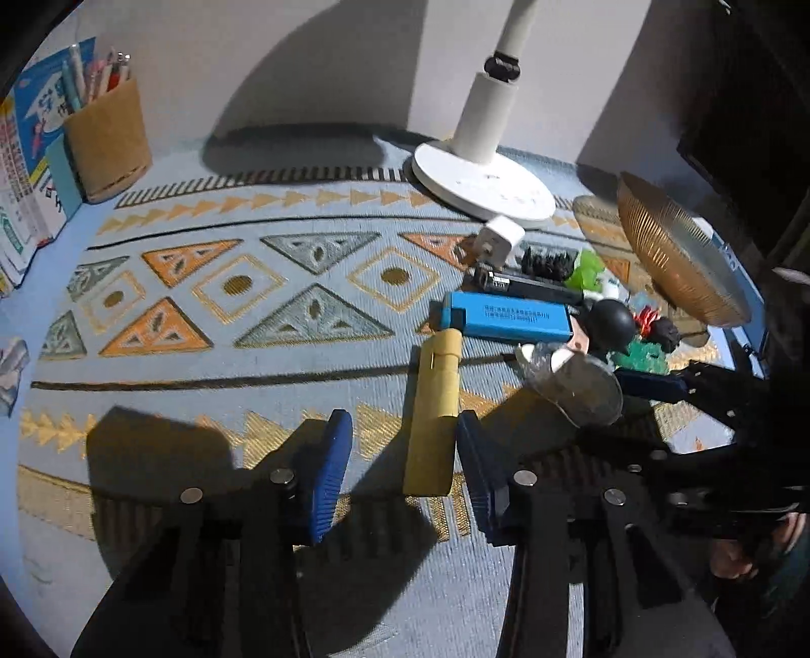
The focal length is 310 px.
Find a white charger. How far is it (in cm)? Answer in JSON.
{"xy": [496, 241], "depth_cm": 20.3}
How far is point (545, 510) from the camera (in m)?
0.06
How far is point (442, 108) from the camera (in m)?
0.29
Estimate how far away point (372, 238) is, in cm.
21.0
